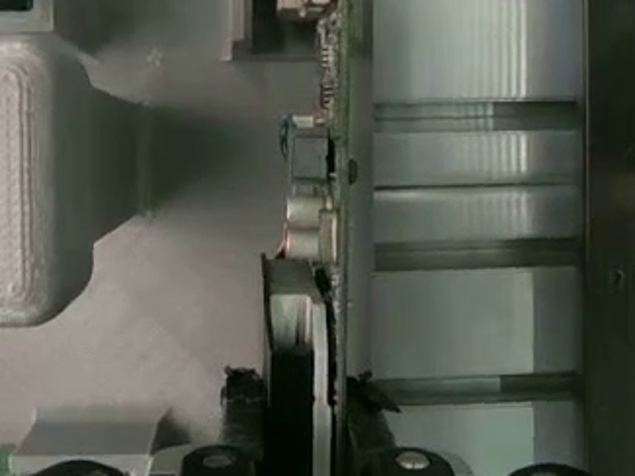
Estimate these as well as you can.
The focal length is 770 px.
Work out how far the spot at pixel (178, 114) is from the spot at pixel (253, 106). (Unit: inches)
0.8 in.

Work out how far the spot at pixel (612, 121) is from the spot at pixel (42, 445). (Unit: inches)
6.8 in.

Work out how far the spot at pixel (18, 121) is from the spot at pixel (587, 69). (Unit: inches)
6.8 in.

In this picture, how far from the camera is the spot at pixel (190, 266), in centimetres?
21.6 cm.

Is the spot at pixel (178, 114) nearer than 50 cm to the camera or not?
Yes.

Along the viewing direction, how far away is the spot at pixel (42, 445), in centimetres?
20.2 cm.

